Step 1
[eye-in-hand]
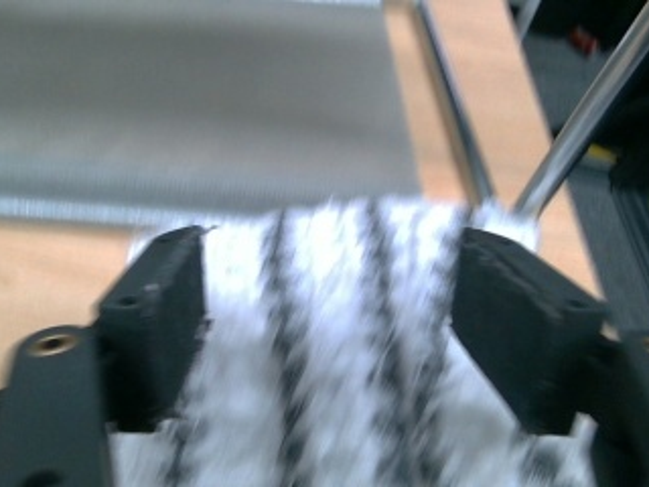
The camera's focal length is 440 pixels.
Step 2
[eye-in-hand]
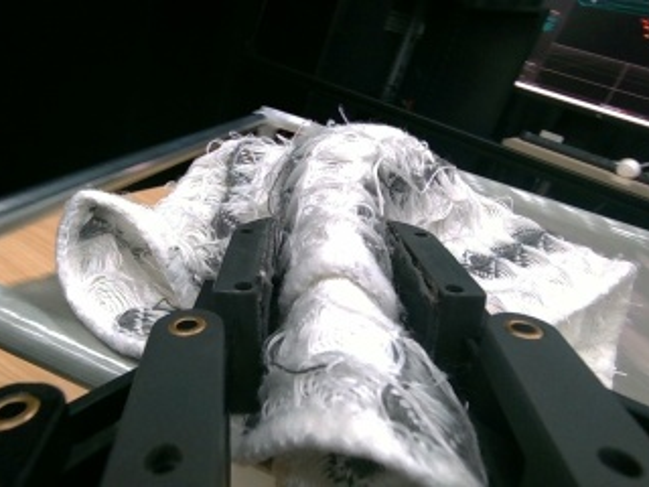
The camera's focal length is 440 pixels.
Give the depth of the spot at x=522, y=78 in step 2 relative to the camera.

1462 millimetres

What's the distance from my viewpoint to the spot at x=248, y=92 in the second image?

1527 millimetres

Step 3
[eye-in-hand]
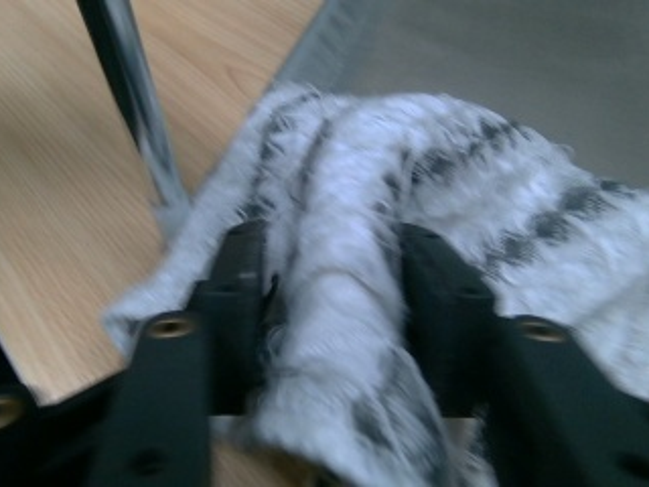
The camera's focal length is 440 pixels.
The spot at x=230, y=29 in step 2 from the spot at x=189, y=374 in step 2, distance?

1515 millimetres

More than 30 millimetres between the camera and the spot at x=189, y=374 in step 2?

Yes

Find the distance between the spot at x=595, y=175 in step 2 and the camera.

1210 millimetres

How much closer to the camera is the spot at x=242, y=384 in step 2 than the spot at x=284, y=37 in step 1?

228 millimetres

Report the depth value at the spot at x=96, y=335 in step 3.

126 millimetres

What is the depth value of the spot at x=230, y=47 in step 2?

1399 millimetres

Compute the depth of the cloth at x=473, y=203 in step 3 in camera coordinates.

120 millimetres

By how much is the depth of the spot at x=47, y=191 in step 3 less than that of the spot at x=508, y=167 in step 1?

76 millimetres

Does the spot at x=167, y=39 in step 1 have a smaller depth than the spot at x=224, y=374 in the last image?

No

